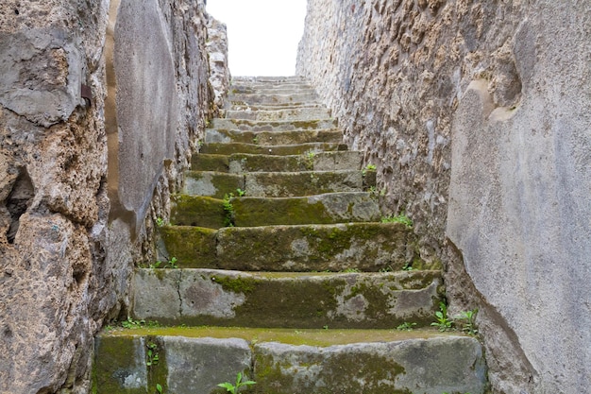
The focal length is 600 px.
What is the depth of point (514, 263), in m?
1.694
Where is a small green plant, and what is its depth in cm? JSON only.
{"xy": [139, 323], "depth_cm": 203.5}
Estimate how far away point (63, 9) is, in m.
1.604
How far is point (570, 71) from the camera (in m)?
1.490
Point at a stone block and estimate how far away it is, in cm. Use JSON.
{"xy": [286, 297], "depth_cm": 213.5}
